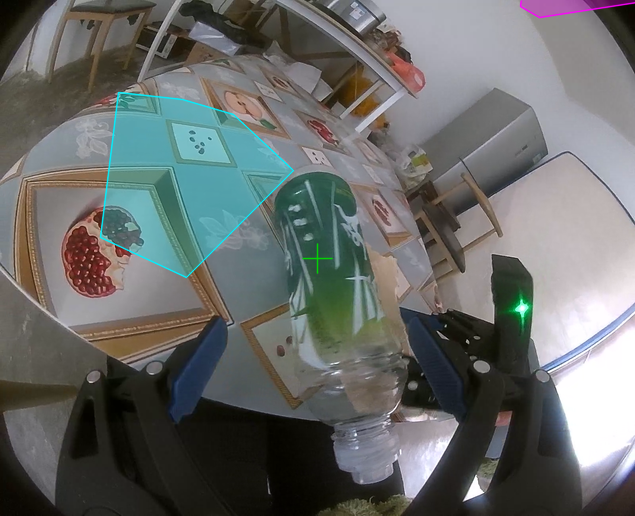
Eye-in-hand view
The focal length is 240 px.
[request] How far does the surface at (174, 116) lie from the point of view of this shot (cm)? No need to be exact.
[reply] 19 cm.
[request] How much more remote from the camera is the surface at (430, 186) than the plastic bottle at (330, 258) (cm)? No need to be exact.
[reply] 139 cm.
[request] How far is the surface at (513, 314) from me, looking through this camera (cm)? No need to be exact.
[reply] 12 cm.
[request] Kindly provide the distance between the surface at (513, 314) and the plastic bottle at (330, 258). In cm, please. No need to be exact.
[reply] 13 cm.
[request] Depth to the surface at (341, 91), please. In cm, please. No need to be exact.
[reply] 150 cm.
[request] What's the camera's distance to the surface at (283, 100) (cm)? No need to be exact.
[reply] 42 cm.
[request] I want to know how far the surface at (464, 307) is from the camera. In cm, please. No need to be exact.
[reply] 143 cm.
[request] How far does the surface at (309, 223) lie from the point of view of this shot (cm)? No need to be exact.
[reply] 16 cm.
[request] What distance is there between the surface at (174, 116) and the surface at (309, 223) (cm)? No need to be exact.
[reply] 18 cm.
